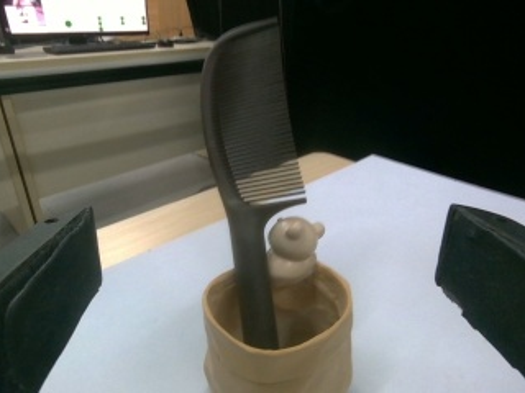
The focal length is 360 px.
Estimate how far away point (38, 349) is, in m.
0.066
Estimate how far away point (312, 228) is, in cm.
19.3
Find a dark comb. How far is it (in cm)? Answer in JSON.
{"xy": [250, 154], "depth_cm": 19.3}
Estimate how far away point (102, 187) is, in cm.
177.0
